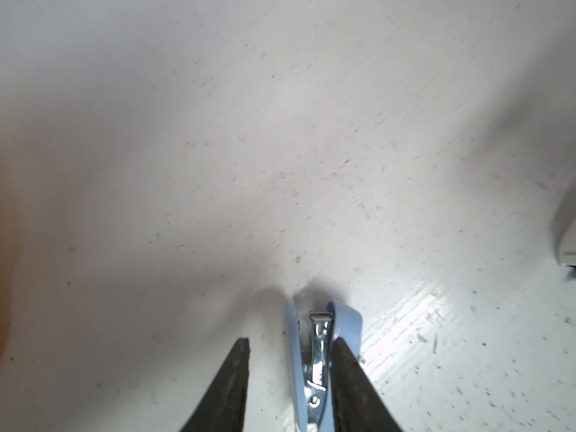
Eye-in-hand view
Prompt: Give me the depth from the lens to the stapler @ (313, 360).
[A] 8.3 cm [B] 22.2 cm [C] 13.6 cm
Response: C

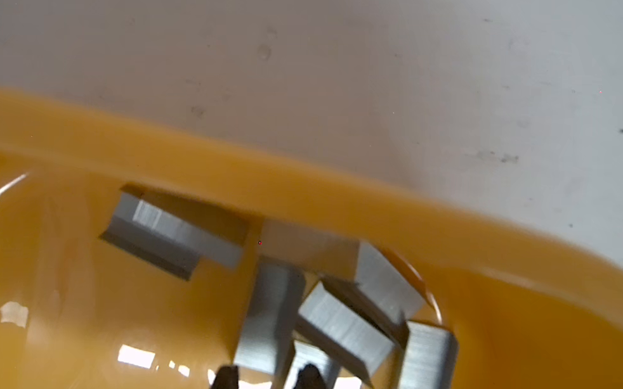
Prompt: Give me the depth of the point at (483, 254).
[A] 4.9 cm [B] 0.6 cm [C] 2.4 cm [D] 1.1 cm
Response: A

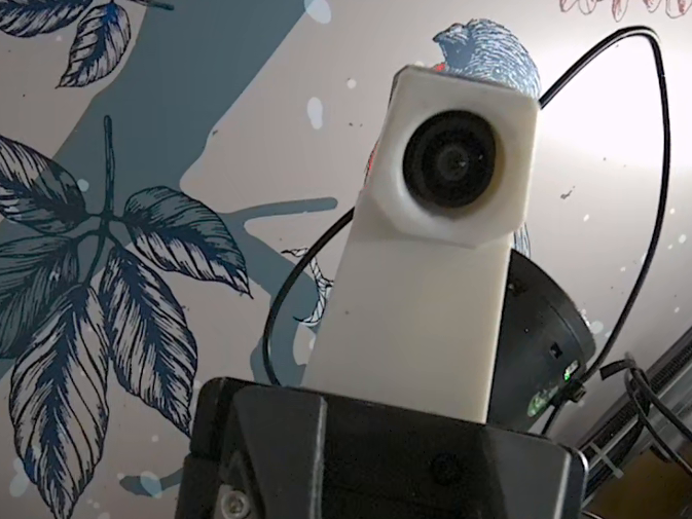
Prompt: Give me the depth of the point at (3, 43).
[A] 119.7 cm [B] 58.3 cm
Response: B

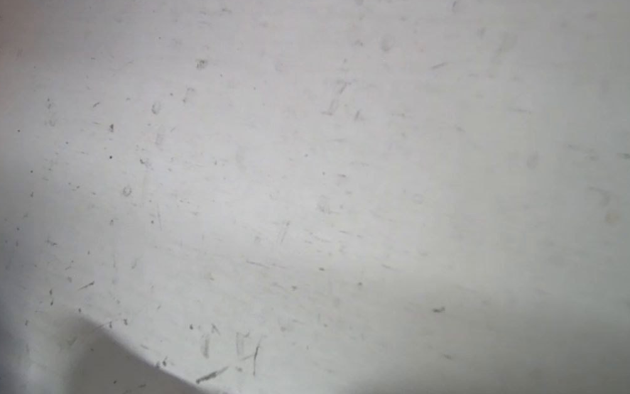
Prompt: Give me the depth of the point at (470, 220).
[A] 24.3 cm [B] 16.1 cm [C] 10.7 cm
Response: C

